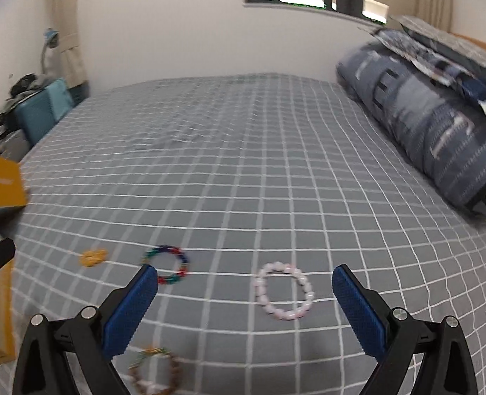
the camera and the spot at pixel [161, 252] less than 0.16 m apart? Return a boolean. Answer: False
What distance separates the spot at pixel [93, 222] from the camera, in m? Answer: 0.317
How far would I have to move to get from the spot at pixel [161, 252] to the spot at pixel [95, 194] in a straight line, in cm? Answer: 23.8
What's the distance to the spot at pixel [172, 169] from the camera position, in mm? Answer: 442
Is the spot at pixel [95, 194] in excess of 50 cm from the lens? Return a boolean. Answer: False
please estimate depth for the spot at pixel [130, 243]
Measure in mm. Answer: 286
